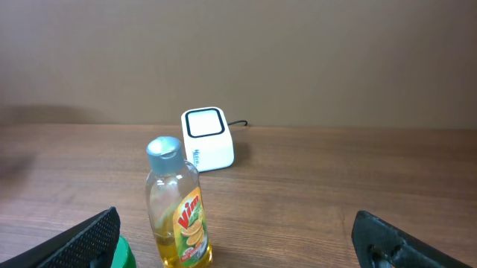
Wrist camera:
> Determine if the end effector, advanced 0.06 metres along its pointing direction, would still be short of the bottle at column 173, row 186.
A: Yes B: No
A
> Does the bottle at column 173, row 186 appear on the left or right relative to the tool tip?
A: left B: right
A
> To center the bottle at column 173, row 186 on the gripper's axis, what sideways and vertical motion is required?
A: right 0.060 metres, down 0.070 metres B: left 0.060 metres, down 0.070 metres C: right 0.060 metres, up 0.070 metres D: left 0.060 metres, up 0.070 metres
B
